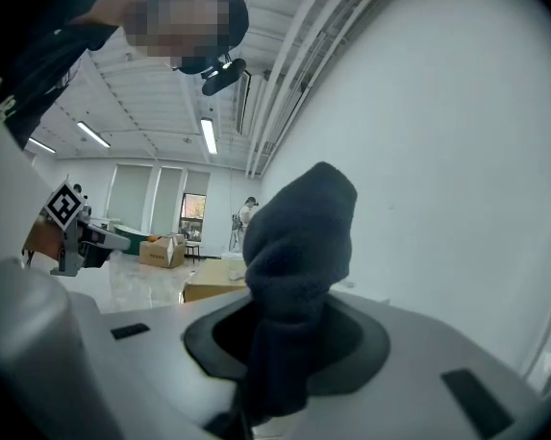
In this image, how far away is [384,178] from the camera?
527 mm

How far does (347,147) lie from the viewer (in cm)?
77.3

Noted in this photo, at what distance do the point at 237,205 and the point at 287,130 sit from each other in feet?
8.14

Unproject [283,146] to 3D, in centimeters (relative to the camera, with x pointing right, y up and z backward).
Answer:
(11.1, 120.0, -222.0)

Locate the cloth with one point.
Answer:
(299, 240)

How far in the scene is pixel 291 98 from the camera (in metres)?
1.48

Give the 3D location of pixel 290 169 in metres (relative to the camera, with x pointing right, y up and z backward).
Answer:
(0.187, 0.633, -1.755)

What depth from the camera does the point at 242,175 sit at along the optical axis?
408.9 cm

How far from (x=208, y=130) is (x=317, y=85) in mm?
1851

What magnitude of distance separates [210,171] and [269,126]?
2.61m

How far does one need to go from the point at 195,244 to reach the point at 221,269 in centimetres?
300.0

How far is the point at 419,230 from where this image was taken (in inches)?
14.42

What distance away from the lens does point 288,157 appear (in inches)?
73.73

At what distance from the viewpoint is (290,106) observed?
63.32 inches

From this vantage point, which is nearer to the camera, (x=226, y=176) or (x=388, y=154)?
(x=388, y=154)

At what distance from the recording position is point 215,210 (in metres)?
3.88

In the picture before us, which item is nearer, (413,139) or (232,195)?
(413,139)

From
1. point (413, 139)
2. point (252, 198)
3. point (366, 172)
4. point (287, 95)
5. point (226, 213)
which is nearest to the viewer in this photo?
point (413, 139)
